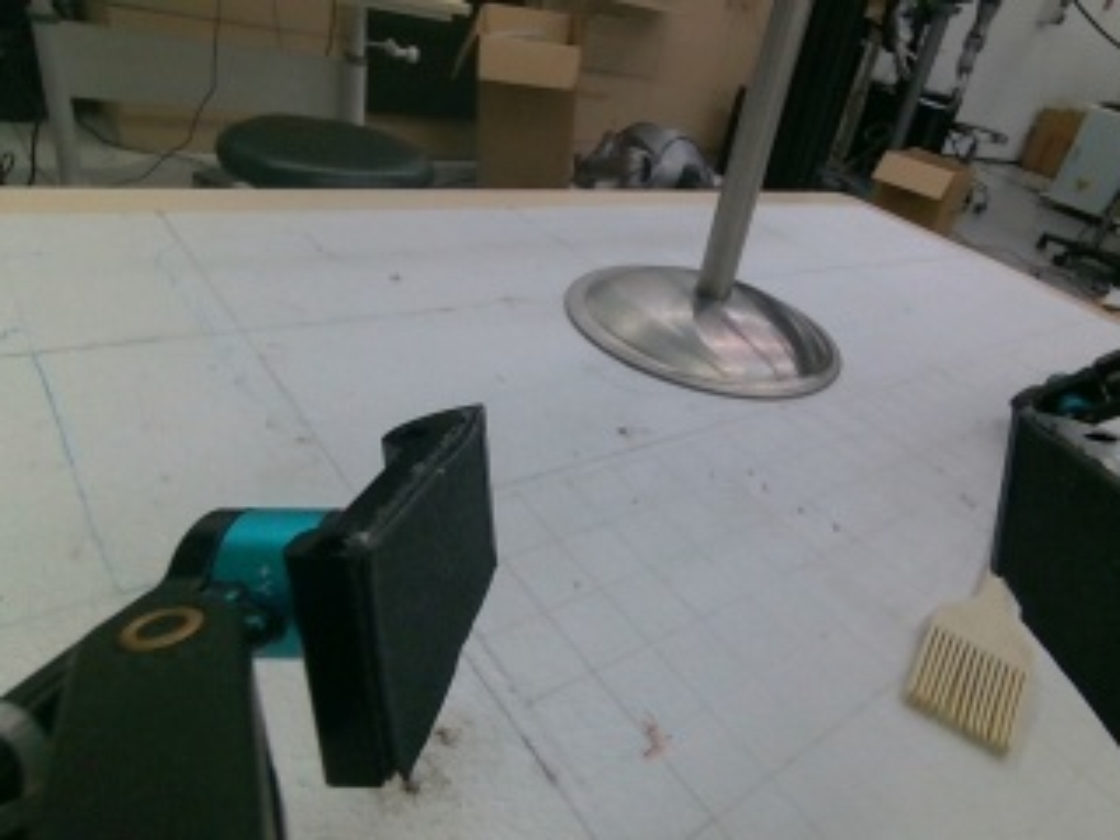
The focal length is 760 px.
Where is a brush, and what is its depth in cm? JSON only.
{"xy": [974, 666], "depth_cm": 23.3}
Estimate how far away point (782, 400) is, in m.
0.36
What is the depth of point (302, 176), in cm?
109.1
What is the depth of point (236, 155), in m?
1.10
